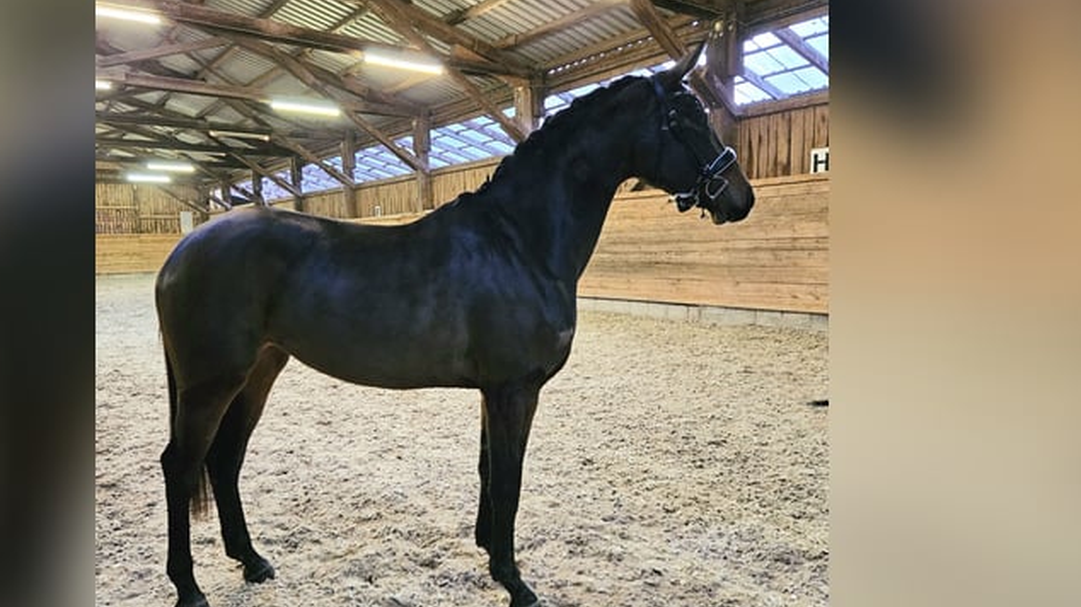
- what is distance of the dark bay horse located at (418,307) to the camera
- 288.1 centimetres.
